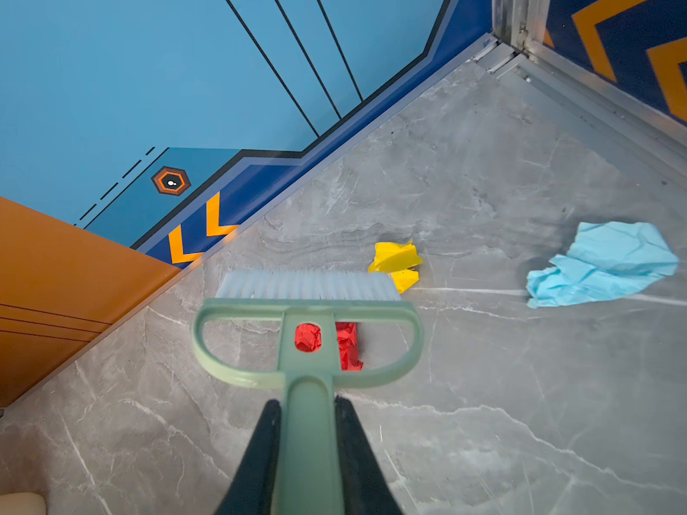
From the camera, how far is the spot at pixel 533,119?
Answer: 31.1cm.
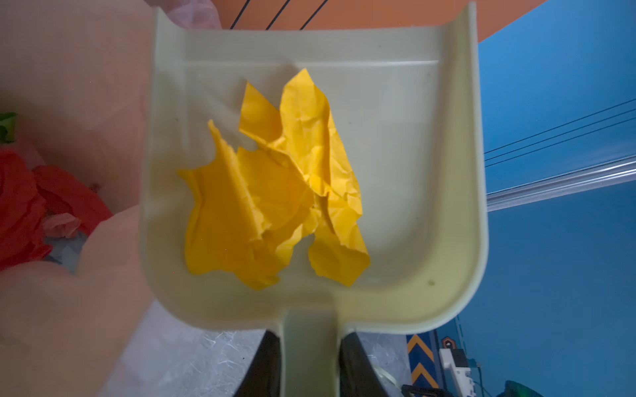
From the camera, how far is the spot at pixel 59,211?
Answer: 22.6cm.
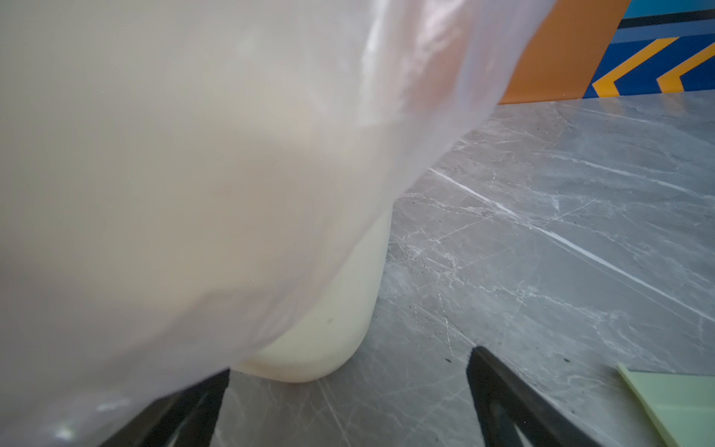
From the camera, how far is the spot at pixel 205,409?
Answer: 8.1cm.
